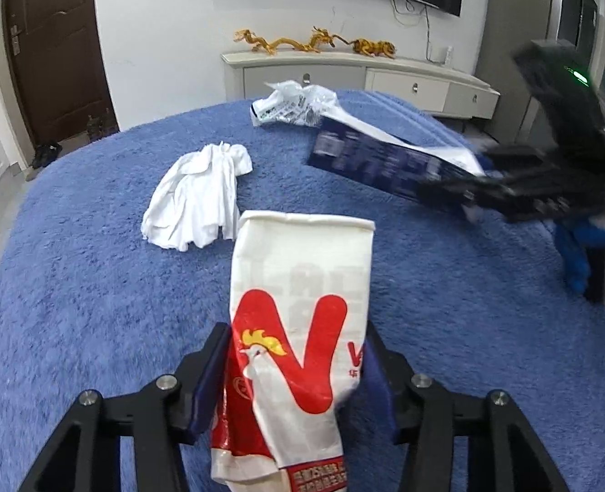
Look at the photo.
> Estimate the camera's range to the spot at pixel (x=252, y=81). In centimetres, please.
Roughly 100.0 centimetres from the viewpoint.
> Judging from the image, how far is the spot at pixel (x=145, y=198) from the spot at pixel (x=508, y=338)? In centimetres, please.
About 30.0 centimetres, straight-line.
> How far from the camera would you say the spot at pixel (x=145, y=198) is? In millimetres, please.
Close to 214 millimetres.
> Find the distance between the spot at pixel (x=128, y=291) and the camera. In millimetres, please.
Its depth is about 153 millimetres.
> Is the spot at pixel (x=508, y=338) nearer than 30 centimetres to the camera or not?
yep
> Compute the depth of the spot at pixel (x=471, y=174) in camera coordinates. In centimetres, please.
It's 18.0 centimetres away.
